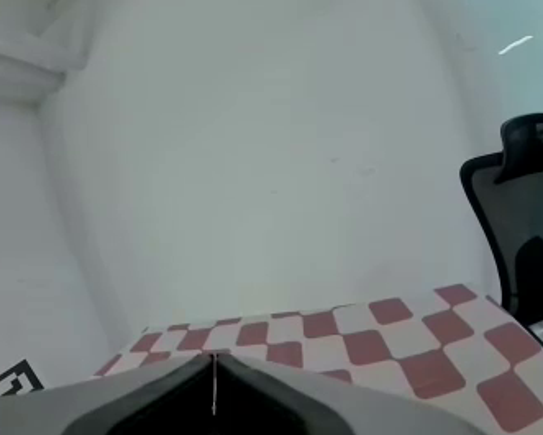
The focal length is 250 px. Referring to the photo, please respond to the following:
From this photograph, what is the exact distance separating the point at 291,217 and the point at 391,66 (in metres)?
0.759

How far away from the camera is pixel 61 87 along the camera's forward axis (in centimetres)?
107.2

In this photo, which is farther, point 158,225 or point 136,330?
point 136,330

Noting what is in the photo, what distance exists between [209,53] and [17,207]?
132.8cm

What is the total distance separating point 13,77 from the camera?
0.784 metres

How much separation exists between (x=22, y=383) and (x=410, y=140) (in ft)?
4.106

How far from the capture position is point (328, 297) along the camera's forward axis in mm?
1129

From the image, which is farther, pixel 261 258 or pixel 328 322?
pixel 261 258

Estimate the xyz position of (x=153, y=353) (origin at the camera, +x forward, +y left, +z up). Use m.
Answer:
(0.464, 0.254, -0.310)

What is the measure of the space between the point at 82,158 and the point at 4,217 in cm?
56.5

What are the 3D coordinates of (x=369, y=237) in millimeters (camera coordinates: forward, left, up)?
(1061, -424, -81)

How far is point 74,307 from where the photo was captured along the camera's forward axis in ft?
3.810

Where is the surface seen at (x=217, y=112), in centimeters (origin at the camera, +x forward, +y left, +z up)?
(102.7, 22.5, 46.7)

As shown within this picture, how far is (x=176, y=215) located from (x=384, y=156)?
0.967 metres

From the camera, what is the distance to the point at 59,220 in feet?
3.957

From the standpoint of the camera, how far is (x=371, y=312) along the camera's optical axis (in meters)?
0.474

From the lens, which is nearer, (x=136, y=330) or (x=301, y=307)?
(x=301, y=307)

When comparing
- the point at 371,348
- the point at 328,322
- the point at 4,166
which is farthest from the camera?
the point at 4,166

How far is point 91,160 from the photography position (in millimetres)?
1136

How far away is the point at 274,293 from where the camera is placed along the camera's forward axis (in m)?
1.154

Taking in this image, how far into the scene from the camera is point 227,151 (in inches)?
41.56

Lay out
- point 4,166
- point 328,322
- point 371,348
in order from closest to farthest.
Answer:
point 371,348 → point 328,322 → point 4,166

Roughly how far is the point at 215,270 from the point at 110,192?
28.50 inches
